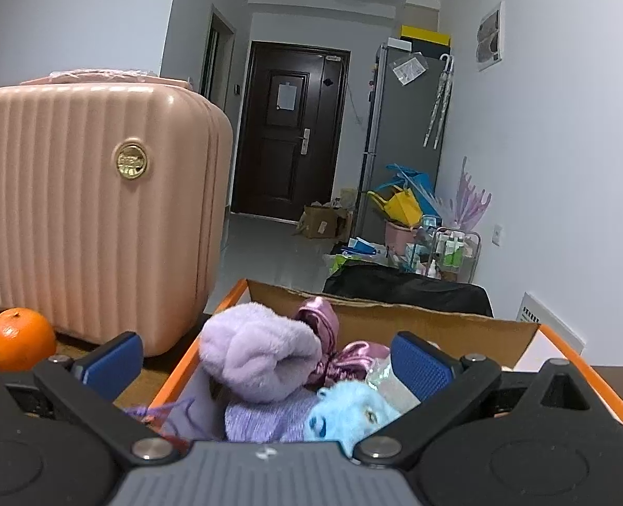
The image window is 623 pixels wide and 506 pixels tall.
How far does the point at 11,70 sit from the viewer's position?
85.67 inches

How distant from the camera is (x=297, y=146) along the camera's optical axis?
14.701 feet

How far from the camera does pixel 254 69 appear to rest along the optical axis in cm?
424.9

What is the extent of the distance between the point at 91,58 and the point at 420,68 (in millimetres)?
2395

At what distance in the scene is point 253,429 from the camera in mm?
215

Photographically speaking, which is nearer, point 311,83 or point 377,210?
point 377,210

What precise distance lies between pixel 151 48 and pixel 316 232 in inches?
97.39

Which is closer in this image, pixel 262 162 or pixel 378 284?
pixel 378 284

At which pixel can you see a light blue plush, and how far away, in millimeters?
[349,415], 200 millimeters

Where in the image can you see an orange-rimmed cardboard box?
(380, 316)

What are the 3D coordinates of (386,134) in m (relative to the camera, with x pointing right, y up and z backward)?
(0.559, 0.856, -2.718)

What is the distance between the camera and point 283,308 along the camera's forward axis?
378mm

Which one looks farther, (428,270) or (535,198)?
(428,270)

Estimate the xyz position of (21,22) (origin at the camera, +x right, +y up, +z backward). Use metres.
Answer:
(-2.283, 1.873, -2.068)

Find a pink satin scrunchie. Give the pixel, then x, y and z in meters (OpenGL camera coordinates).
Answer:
[359,359], at (0.041, -0.088, -0.314)

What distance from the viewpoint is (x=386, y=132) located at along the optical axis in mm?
2715

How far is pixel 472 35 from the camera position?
6.865 feet

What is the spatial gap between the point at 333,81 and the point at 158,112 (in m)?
4.460

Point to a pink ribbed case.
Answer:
[83, 209]

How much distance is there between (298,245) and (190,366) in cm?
356.3

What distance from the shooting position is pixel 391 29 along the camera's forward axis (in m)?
3.921
